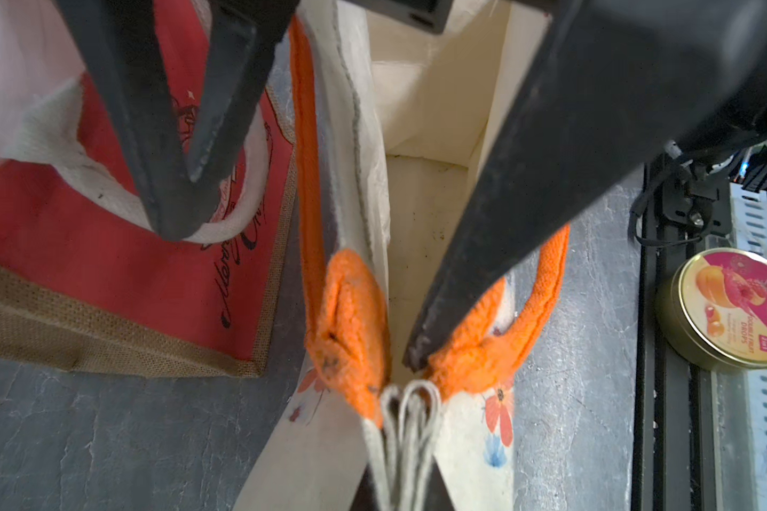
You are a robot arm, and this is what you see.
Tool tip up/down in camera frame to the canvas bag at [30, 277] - Up.
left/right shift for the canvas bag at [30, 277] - Left by 146 mm.
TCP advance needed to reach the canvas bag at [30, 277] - 61 mm.
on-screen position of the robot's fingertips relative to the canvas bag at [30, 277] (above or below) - Below.
